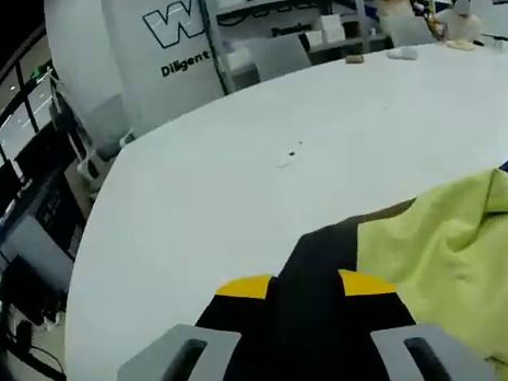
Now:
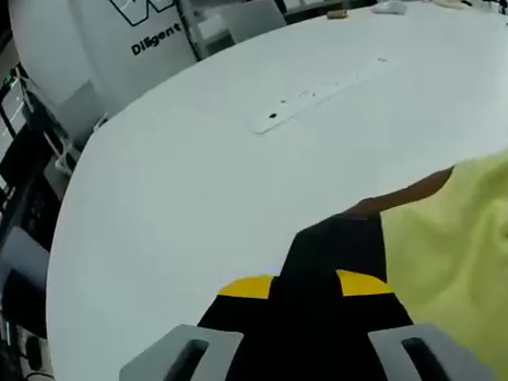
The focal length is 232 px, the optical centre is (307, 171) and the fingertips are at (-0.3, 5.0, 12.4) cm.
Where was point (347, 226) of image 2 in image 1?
[336, 234]
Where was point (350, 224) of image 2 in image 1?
[337, 233]
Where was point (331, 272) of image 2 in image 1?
[330, 273]
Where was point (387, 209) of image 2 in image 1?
[363, 222]
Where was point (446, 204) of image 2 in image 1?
[406, 220]
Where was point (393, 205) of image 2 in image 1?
[370, 219]
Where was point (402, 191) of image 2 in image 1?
[384, 209]
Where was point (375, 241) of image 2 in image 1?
[353, 247]
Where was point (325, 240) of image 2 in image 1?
[321, 244]
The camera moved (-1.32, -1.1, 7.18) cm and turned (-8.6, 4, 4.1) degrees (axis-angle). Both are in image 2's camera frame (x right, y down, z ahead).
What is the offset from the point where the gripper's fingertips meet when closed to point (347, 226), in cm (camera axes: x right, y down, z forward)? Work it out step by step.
Same point in image 1: (336, 234)
Lens distortion: small
With the camera's turn undone = (336, 234) rotated by (8.6, -4, -4.1) degrees = (322, 196)
Disparity in y = 196 − 226 = -30 px
Pixels from centre = 196 − 171 = 25 px
Depth = (focal length × move down − pixels from centre × move ahead) ÷ disparity = (232 × (-1.1) − 25 × 7.18) ÷ (-30) = (-255.2 − 179.5) ÷ (-30) = -434.7 ÷ (-30) = 14.5 cm
Right of the camera = (x − centre x) × depth ÷ focal length = (347 − 307) × 14.5 ÷ 232 = 2.5 cm
Down from the camera = (y − centre y) × depth ÷ focal length = (226 − 171) × 14.5 ÷ 232 = 3.4 cm
From the fingertips = (right, down, depth) − fingertips = (2.5, 3.4, 14.5) − (-0.3, 5.0, 12.4) = (2.8, -1.6, 2.1) cm
Is that point where the fingertips would close? no
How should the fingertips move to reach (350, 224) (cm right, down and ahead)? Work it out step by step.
Same point in image 1: (337, 233)
Lens distortion: small
With the camera's turn undone = (337, 233) rotated by (8.6, -4, -4.1) degrees = (323, 195)
Disparity in y = 195 − 224 = -29 px
Pixels from centre = 195 − 171 = 24 px
Depth = (focal length × move down − pixels from centre × move ahead) ÷ disparity = (232 × (-1.1) − 24 × 7.18) ÷ (-29) = (-255.2 − 172.32) ÷ (-29) = -427.52 ÷ (-29) = 14.7 cm
Right of the camera ≈ 2.8 cm
Down from the camera ≈ 3.5 cm
From the fingertips = (right, down, depth) − fingertips = (2.8, 3.5, 14.7) − (-0.3, 5.0, 12.4) = (3.1, -1.5, 2.3) cm
Is that point where the fingertips would close? no
